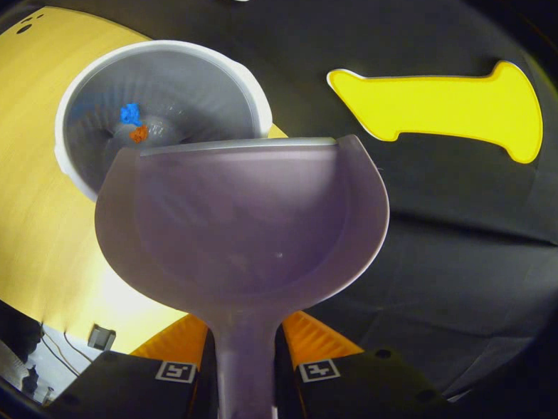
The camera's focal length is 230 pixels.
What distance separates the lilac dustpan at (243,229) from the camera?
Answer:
approx. 17.5 centimeters
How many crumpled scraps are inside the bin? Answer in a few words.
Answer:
Two scraps
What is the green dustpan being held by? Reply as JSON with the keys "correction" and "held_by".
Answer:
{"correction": "The dustpan is lilac, not green", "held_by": "the gripper"}
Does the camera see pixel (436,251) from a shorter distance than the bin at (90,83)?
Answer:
no
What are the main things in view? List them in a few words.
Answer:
Dustpan, bin, crumpled scraps, table, flat yellow object, gripper
